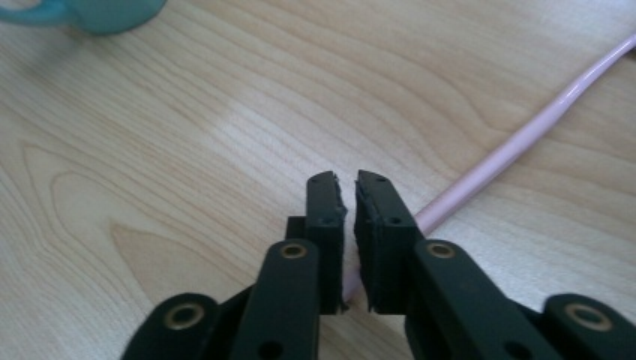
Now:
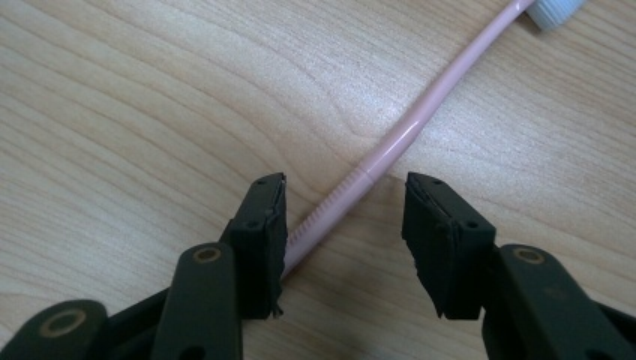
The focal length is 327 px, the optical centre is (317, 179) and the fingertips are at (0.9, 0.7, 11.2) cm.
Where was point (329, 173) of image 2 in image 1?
[467, 156]
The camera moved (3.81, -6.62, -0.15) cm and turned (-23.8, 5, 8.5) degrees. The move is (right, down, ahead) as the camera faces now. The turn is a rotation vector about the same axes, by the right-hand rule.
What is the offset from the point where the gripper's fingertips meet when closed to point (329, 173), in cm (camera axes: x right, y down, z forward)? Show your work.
Match in image 1: (467, 156)
Lens distortion: small
With the camera's turn undone = (467, 156) rotated by (23.8, -5, -8.5) degrees = (435, -13)
Shift in y = -13 - 173 = -186 px
Pixels from centre = -13 - 179 = -192 px
Depth = (focal length * move down - pixels from centre * move ahead) / shift = (327 * (-6.62) - (-192) * (-0.15)) / (-186) = (-2164.74 - 28.8) / (-186) = -2193.54 / (-186) = 11.8 cm
Right of the camera = (x - centre x) * depth / focal length = (329 - 317) * 11.8 / 327 = 0.4 cm
Down from the camera = (y - centre y) * depth / focal length = (173 - 179) * 11.8 / 327 = -0.2 cm
Offset = (right, down, depth) - fingertips = (0.4, -0.2, 11.8) - (0.9, 0.7, 11.2) = (-0.5, -0.9, 0.6) cm
Between the fingers? maybe
